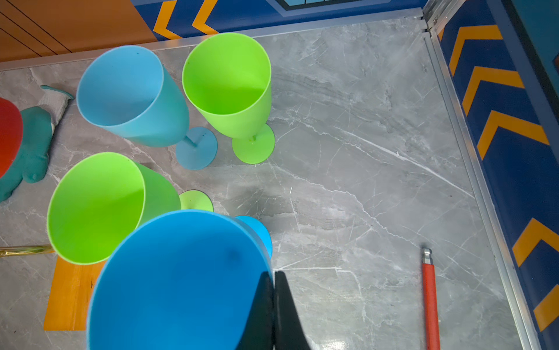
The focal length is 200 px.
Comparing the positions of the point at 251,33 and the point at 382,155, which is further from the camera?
the point at 251,33

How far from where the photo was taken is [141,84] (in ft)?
0.762

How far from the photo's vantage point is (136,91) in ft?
0.769

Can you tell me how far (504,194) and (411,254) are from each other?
195mm

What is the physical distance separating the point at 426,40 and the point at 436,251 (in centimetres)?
35.4

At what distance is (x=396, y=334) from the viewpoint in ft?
0.864

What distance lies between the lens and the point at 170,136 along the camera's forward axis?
226mm

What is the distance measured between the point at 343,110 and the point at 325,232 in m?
0.197

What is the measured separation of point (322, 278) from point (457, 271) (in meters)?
0.188

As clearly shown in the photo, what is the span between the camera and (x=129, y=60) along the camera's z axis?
0.674ft

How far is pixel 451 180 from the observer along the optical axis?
0.304 metres

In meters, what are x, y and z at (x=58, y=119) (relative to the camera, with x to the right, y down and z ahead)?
(-0.407, -0.088, 0.370)

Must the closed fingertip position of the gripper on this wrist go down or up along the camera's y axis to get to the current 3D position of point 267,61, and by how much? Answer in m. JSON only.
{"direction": "up", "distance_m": 0.147}

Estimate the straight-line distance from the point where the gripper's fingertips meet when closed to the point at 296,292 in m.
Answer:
0.224

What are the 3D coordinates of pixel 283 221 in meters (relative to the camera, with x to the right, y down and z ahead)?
(0.016, 0.076, 0.307)

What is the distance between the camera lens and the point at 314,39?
383 mm

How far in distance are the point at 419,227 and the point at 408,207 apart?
30mm

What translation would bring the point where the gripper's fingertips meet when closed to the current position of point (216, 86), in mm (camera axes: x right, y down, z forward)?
(-65, -142, 137)

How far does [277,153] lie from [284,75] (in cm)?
14.4

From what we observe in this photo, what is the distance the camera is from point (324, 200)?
12.20 inches

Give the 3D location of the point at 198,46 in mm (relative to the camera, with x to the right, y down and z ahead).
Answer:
(-72, -110, 189)

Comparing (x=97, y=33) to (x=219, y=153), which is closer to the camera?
(x=219, y=153)

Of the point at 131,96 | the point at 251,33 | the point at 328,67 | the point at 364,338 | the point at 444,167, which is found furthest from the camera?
the point at 251,33

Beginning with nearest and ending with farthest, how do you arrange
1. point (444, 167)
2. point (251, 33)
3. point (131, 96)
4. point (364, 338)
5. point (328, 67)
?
point (131, 96)
point (364, 338)
point (444, 167)
point (328, 67)
point (251, 33)

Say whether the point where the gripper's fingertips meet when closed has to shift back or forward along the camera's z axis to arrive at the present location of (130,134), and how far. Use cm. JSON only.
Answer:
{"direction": "forward", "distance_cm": 9.7}

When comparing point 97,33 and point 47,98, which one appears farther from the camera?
point 97,33

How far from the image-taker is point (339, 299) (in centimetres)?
27.7
